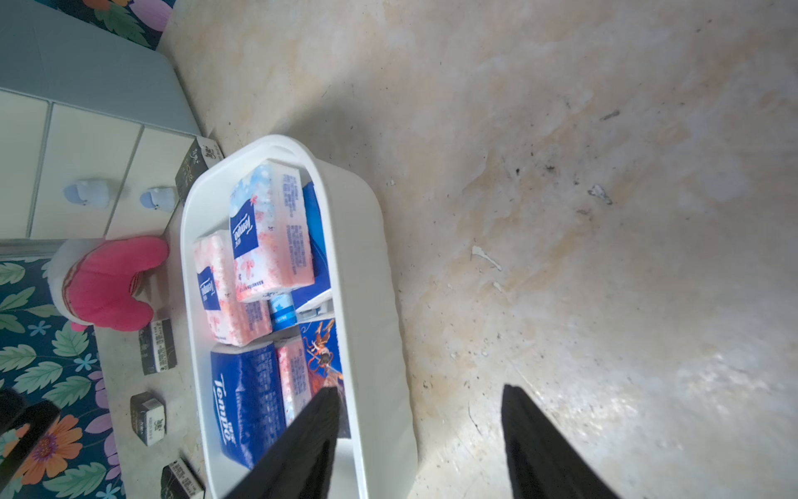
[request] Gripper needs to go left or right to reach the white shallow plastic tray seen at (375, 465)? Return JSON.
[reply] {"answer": "left"}
